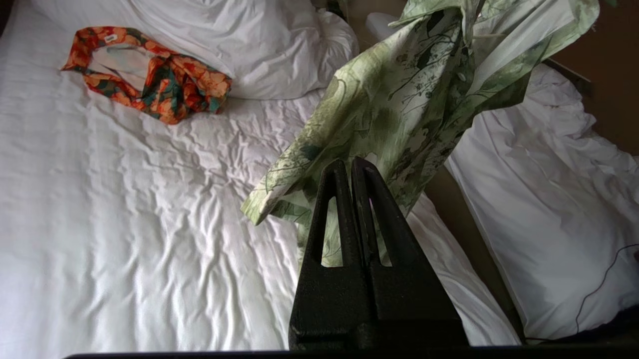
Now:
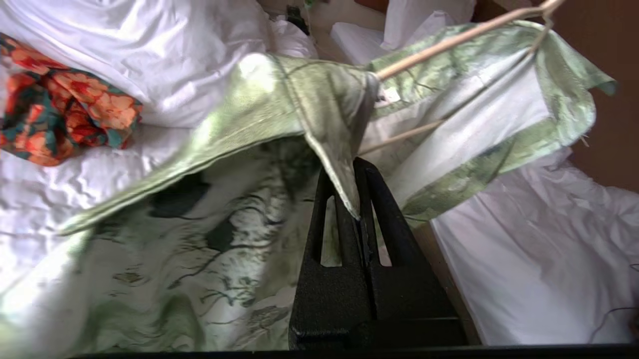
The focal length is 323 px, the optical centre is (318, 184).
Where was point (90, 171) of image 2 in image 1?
[198, 129]
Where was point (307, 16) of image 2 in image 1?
[345, 8]
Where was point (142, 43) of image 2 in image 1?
[231, 32]
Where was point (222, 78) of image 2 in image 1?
[288, 58]
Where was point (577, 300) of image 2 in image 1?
[594, 245]
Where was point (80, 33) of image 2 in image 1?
[188, 27]
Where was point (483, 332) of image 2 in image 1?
[509, 281]
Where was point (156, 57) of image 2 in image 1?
[240, 43]
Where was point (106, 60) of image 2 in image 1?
[206, 46]
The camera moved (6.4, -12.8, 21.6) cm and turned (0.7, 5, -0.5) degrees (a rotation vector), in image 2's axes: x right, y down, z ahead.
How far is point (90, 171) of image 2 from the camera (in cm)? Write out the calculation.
Match in image 1: (198, 129)
Lens distortion: small
Without the rotation = (198, 129) rotated by (-0.7, -5, 0.5) degrees = (166, 130)
Shift in x = 166 - 90 = 76 px
Pixels from centre = 166 - 318 = -152 px
Depth = (focal length * move right - pixels from centre * move ahead) / shift = (323 * 6.4 - (-152) * 21.6) / 76 = (2067.2 - (-3283.2)) / 76 = 5350.4 / 76 = 70.4 cm
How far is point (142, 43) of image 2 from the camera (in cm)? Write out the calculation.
Match in image 1: (231, 32)
Lens distortion: small
Without the rotation = (231, 32) rotated by (-0.7, -5, 0.5) degrees = (202, 32)
Shift in x = 202 - 142 = 60 px
Pixels from centre = 202 - 318 = -116 px
Depth = (focal length * move right - pixels from centre * move ahead) / shift = (323 * 6.4 - (-116) * 21.6) / 60 = (2067.2 - (-2505.6)) / 60 = 4572.8 / 60 = 76.2 cm
